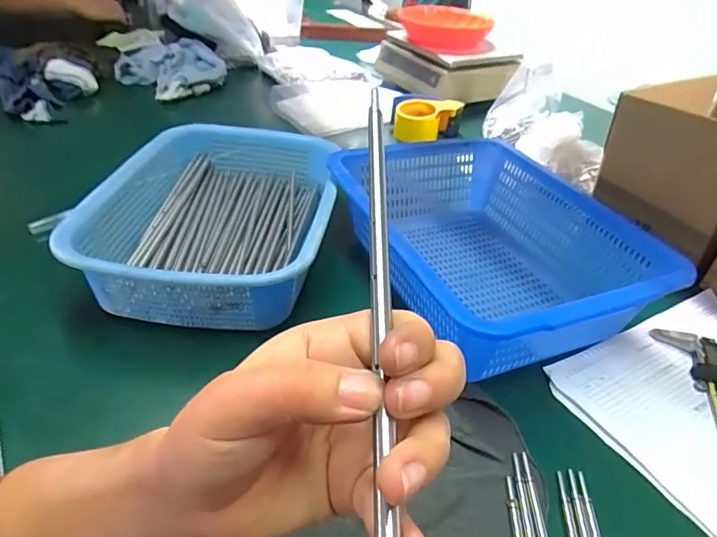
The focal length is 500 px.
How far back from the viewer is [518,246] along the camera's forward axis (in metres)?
0.659

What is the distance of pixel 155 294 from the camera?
477mm

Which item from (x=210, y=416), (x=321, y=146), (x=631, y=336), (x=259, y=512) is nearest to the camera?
(x=210, y=416)

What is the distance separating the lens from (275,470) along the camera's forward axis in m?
0.188

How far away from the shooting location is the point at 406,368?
0.533ft

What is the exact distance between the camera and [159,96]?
937 millimetres

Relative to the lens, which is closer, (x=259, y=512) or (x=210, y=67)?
(x=259, y=512)

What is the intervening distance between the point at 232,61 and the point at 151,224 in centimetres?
67.1

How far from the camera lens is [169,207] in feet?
2.015

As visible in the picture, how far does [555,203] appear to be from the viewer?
620 mm

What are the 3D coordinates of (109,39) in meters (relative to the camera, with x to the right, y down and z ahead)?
(-0.502, -0.464, 1.048)

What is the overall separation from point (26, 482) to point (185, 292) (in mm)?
214

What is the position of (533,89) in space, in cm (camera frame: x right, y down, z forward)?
(31.9, -32.6, 89.6)

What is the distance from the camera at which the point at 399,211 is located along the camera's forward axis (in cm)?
68.4

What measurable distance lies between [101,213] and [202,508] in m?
0.420

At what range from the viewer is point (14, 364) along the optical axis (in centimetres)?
46.3

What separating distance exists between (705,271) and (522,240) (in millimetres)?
224

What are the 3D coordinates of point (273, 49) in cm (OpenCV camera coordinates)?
(-17.6, -46.1, 106.8)

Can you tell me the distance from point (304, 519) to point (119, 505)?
3.36 inches

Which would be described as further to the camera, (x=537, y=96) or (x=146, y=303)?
(x=537, y=96)

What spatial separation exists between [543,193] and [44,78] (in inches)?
33.68

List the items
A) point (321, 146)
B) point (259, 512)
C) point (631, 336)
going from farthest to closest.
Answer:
point (321, 146)
point (631, 336)
point (259, 512)

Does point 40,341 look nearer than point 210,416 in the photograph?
No
